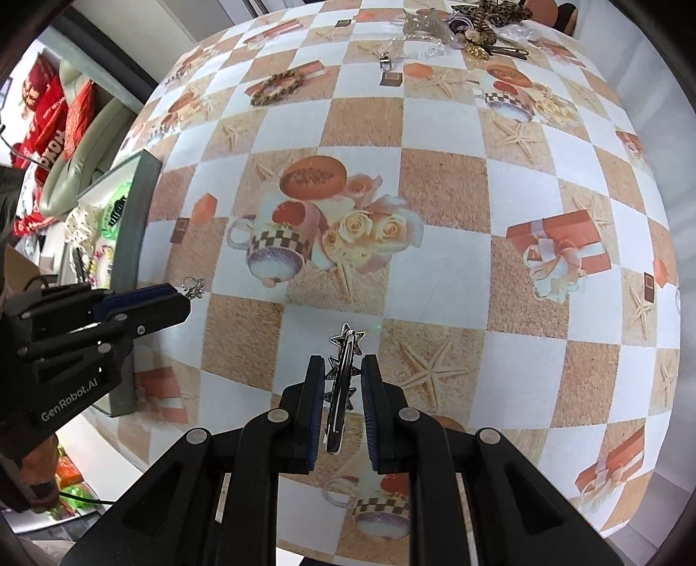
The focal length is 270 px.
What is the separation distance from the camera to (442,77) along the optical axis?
0.180 meters

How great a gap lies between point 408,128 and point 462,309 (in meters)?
0.146

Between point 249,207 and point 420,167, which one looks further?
point 249,207

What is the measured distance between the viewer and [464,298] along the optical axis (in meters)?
0.155

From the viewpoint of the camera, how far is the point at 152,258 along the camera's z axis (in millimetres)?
220

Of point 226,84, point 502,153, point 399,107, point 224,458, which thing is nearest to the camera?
point 224,458

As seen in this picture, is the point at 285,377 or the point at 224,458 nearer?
the point at 224,458

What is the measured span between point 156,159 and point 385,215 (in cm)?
27.9

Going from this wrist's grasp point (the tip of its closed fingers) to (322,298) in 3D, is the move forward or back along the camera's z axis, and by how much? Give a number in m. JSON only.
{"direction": "forward", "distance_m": 0.045}

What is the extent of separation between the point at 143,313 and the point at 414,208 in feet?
0.591

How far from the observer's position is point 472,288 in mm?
155

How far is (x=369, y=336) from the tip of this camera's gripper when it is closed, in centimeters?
4.1

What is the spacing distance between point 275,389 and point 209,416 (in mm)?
69

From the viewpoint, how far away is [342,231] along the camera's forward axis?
178 mm

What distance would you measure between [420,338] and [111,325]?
17.3cm

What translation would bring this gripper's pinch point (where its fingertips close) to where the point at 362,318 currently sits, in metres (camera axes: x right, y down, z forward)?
(0.012, -0.024, 0.038)

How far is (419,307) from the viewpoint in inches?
6.32

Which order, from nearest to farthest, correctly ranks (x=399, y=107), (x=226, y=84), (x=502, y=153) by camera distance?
(x=502, y=153) < (x=399, y=107) < (x=226, y=84)

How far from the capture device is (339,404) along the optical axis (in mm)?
115

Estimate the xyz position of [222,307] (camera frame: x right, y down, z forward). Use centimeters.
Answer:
(-9.0, 0.8, 19.0)

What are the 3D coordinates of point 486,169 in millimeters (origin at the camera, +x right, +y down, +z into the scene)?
(108, -95, 162)

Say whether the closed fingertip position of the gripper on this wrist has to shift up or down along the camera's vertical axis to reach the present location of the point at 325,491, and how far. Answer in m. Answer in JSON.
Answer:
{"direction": "down", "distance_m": 0.101}

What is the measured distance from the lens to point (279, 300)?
0.181 metres

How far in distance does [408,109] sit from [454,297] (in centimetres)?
16.2

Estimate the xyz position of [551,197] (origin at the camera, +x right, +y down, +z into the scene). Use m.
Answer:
(0.161, -0.077, 0.148)

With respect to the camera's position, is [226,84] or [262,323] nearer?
[262,323]

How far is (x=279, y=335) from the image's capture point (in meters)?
0.178
